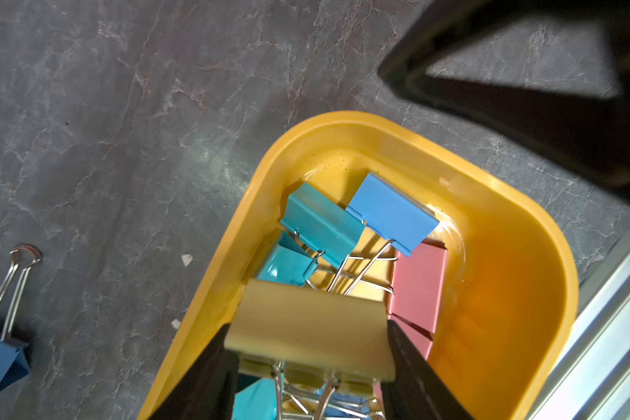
Distance, the yellow clip located at <302, 314> to the box located at <533, 238>? about 0.12m
How big is the yellow clip located at <302, 314> along its longest side? about 0.05m
